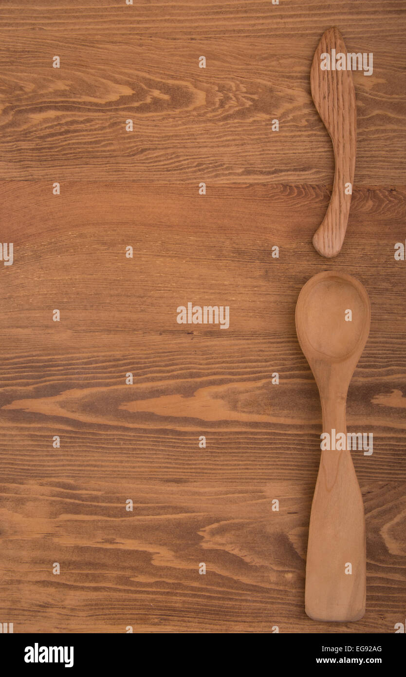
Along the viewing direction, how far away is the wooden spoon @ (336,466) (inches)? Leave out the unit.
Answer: 17.6
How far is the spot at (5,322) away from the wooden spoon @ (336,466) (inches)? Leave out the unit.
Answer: 11.3
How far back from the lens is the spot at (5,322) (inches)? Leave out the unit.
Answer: 18.5
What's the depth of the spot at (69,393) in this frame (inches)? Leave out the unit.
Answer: 18.5
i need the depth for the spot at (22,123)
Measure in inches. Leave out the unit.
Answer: 18.6
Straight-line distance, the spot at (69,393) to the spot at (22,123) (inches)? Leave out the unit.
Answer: 8.8
